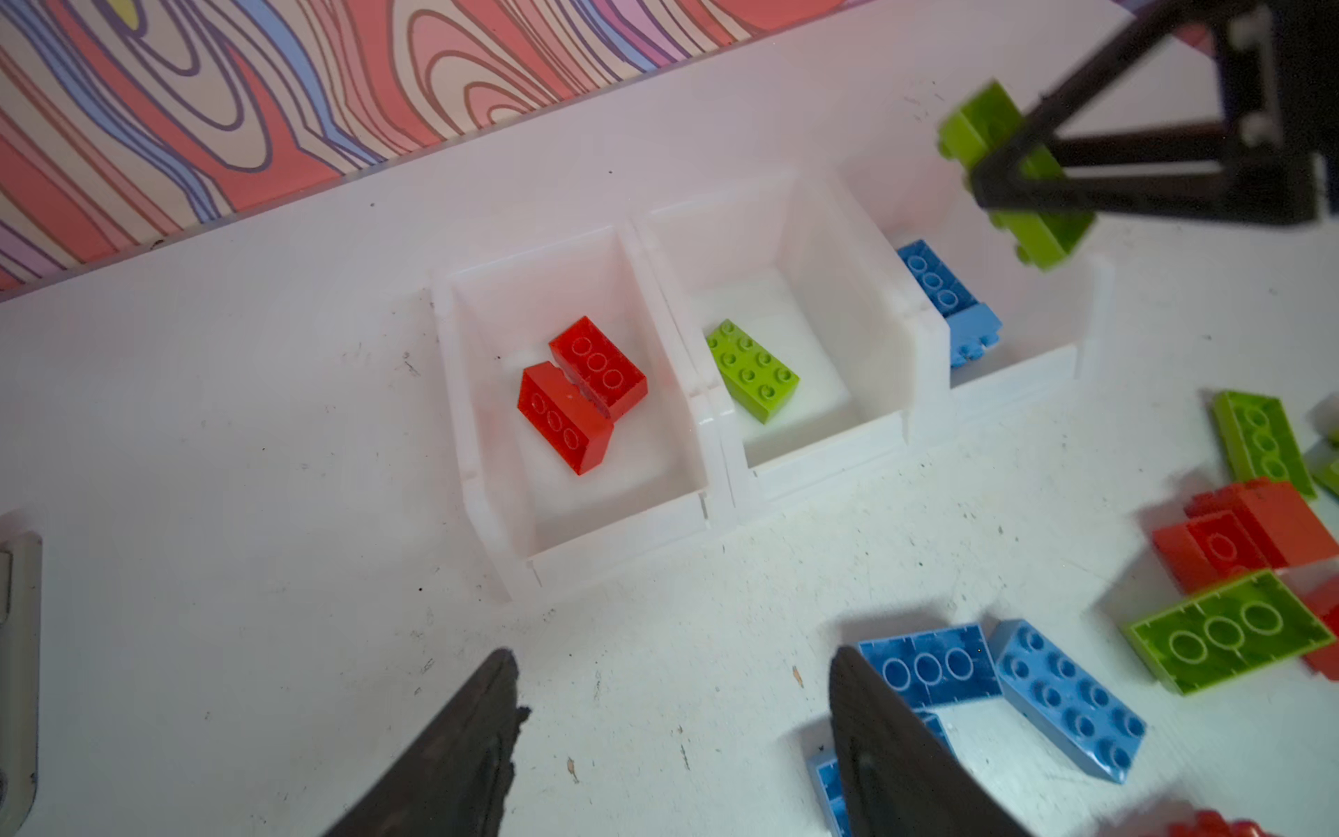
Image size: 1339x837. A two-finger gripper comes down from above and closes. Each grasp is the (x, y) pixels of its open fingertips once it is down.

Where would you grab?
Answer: [[981, 595], [983, 728]]

